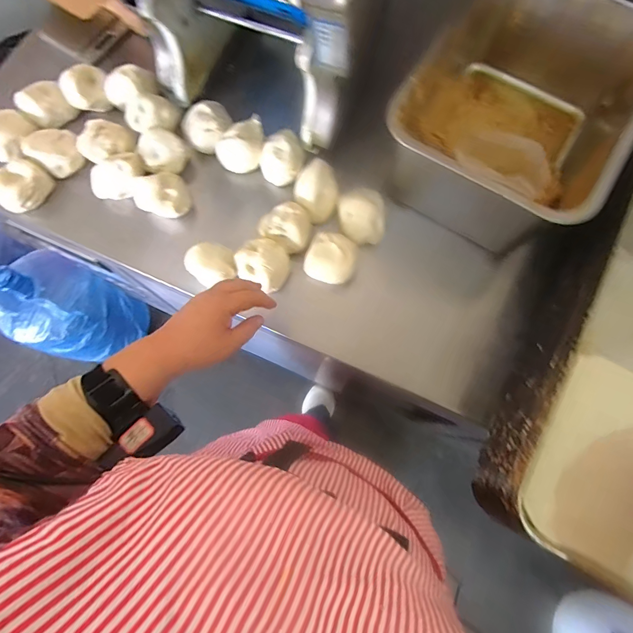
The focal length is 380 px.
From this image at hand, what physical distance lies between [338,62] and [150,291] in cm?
67.0

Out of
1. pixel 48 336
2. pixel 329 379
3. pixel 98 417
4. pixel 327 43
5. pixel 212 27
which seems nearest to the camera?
pixel 98 417

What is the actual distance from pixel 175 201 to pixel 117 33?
39.3 cm

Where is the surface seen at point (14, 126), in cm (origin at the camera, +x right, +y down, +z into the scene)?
(-47.5, -29.9, 59.2)

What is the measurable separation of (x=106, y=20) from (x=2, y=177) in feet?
1.092

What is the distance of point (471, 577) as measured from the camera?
43.72 inches

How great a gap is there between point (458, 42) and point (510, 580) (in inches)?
49.83

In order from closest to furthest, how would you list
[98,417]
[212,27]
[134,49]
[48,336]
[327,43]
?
[98,417] → [327,43] → [212,27] → [134,49] → [48,336]

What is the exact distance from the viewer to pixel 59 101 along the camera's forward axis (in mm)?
626

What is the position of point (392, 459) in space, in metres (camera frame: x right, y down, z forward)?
(0.245, 0.462, 1.221)

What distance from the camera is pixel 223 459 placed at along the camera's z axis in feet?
1.044

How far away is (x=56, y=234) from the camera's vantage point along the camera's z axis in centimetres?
64.0

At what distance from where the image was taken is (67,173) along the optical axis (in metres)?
0.597

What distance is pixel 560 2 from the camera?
532mm

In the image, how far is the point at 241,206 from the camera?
2.671 ft

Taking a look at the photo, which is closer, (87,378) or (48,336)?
(87,378)

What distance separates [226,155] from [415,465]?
104.5 cm

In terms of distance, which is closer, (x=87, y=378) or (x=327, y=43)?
(x=87, y=378)

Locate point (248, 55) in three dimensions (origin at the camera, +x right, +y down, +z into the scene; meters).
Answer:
(-0.123, -0.475, 0.687)

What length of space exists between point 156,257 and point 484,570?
1225 mm

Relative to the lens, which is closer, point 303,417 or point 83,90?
point 83,90

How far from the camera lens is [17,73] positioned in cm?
69.0

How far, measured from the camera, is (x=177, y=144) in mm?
577
